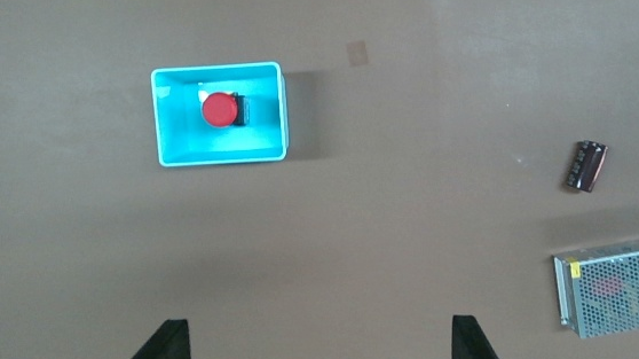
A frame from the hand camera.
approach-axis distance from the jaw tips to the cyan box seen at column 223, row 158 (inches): 13.6
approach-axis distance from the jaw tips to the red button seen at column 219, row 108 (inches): 12.9
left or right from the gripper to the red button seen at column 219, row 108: left
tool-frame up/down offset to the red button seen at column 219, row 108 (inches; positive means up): 3.5
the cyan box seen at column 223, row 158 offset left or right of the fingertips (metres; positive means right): -0.136
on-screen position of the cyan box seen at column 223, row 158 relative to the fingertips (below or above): above
